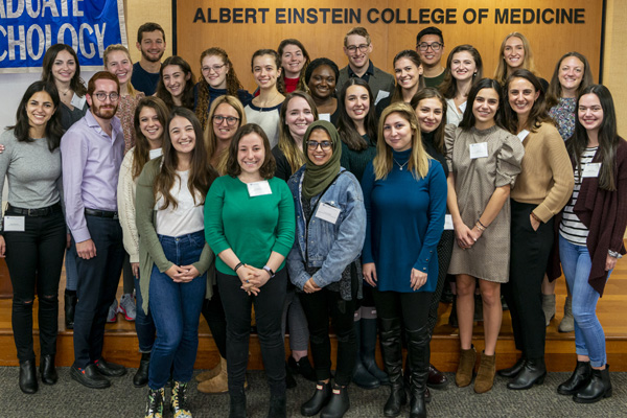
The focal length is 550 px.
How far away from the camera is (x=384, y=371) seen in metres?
3.20

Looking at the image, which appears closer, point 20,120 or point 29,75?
point 20,120

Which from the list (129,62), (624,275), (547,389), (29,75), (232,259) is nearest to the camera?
(232,259)

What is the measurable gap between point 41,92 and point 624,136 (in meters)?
5.59

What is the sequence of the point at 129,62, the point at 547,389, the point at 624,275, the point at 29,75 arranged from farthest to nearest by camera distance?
the point at 29,75 → the point at 624,275 → the point at 129,62 → the point at 547,389

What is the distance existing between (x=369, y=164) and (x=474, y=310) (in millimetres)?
1400

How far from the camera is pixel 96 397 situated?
2.97 m

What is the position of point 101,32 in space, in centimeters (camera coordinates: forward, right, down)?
(518, -199, -165)

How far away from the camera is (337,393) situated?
2.80 metres

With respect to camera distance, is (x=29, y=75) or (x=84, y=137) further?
(x=29, y=75)

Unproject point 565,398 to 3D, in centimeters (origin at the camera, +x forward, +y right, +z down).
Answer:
(300, 137, 103)

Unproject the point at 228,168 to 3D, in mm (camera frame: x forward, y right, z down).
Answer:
(2600, -401, -189)

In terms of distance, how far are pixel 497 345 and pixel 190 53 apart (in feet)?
13.4

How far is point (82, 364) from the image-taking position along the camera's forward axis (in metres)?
3.09

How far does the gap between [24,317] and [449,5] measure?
4.76 metres

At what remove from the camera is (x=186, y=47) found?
559 cm

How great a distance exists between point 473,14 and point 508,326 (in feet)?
11.5

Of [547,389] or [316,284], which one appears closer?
[316,284]

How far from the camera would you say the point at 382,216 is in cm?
269

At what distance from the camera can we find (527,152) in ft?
9.66

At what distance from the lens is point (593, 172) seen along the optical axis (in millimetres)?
2881

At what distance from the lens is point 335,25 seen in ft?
18.4

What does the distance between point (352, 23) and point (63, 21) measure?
277cm
